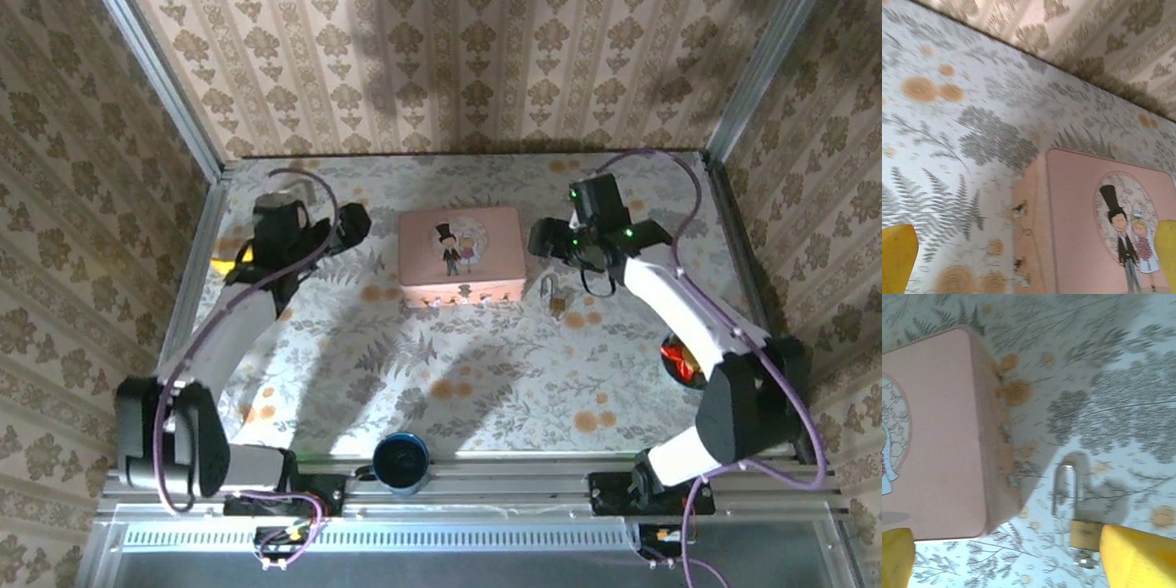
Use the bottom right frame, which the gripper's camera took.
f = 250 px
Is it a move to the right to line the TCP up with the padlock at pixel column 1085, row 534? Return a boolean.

true

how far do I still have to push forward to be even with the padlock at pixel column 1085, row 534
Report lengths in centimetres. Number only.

9.9

